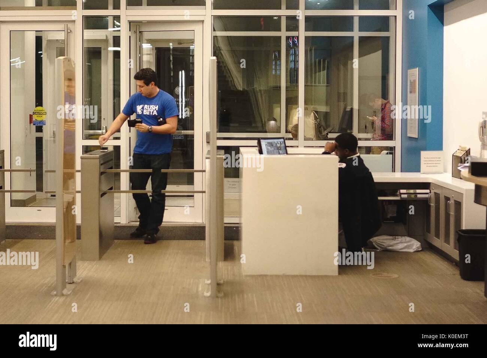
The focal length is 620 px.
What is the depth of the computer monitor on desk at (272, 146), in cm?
540.2
